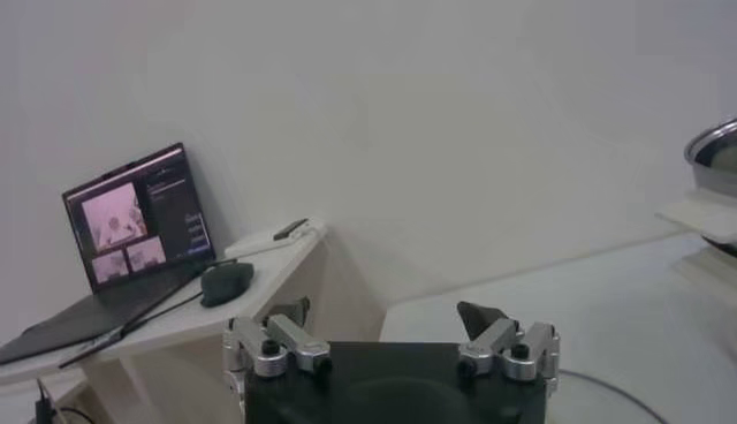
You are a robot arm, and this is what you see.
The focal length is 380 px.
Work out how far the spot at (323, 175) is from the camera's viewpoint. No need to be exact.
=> 75 centimetres
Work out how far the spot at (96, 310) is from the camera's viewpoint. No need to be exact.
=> 70 centimetres
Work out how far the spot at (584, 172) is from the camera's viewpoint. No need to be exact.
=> 64 centimetres
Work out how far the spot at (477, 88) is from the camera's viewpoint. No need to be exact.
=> 65 centimetres
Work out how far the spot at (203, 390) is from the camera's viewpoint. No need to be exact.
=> 98 centimetres
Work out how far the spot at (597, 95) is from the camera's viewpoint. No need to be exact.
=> 61 centimetres
